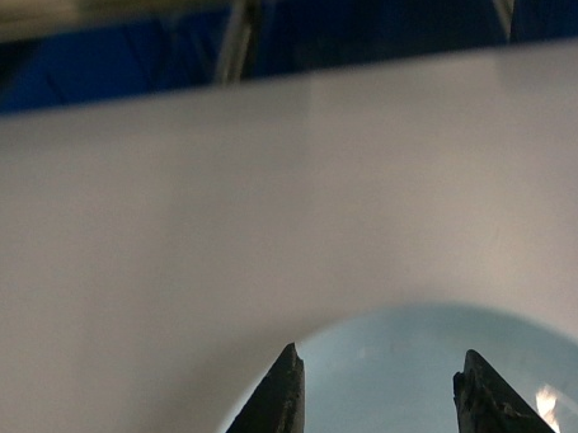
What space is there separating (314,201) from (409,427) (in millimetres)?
126

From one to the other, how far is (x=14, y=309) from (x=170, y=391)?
0.107 meters

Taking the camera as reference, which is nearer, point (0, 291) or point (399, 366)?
point (399, 366)

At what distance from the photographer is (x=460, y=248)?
0.784 ft

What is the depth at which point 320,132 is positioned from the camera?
301mm

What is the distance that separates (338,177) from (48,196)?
0.581 ft

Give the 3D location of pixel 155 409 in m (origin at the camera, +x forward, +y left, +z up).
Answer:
(0.229, 0.060, -0.087)

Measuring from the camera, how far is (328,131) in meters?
0.300

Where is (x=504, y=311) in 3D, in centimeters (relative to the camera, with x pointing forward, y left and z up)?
(20.1, -8.9, -3.9)

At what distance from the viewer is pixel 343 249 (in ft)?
0.830

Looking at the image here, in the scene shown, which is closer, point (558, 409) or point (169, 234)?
point (558, 409)

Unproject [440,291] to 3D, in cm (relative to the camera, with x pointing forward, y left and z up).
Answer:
(22.7, -7.0, -3.4)

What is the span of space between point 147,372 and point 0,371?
0.080 m

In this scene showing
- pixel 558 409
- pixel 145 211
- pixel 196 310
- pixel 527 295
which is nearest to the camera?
pixel 558 409

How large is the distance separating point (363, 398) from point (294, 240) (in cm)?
9.0

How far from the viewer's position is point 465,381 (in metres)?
0.086

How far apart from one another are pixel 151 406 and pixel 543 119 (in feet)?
0.819

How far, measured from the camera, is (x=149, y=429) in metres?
0.225

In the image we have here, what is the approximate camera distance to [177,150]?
31.8 cm

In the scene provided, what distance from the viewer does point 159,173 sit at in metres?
0.310

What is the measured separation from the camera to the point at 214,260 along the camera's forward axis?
0.267m

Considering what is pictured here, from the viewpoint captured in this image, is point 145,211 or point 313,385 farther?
point 145,211

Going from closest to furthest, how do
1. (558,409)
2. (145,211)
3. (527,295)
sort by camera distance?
1. (558,409)
2. (527,295)
3. (145,211)
